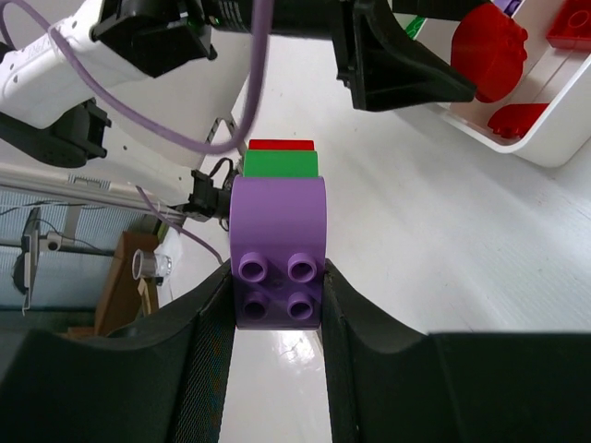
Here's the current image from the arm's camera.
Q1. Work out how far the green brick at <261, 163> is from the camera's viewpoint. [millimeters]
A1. 153 mm

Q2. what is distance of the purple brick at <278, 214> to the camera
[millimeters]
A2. 119 mm

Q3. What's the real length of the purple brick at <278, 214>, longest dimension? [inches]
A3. 2.2 in

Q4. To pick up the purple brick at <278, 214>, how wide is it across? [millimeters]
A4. 31 mm

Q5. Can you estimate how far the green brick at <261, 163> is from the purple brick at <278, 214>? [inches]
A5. 1.7 in

